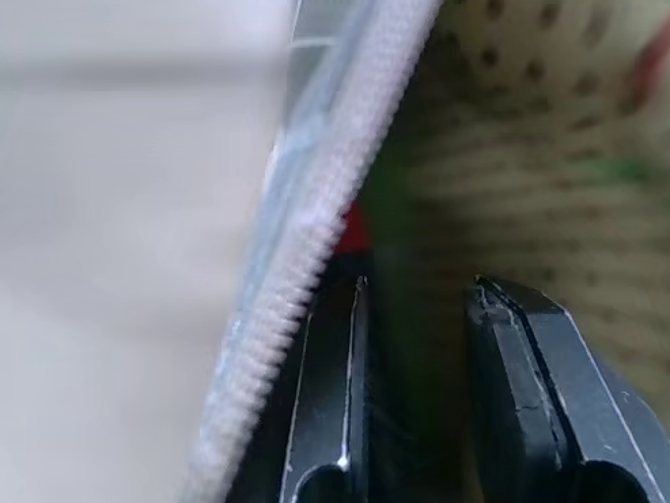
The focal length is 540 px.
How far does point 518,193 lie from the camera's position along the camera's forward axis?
0.344ft

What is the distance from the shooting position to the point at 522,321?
74 millimetres

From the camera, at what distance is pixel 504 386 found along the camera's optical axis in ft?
0.215

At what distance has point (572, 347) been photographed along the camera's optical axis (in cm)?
6.8

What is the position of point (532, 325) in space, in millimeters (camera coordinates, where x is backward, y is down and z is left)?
(-72, 10, -27)

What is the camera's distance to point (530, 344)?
0.070m

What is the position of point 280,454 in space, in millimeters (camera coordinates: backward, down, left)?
(-61, 23, 6)

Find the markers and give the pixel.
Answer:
[659,40]

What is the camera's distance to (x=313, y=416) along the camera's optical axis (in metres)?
0.062

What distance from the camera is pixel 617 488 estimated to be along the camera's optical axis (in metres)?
0.055

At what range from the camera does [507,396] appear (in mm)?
65

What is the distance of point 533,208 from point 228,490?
76 mm

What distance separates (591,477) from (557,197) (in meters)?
0.057
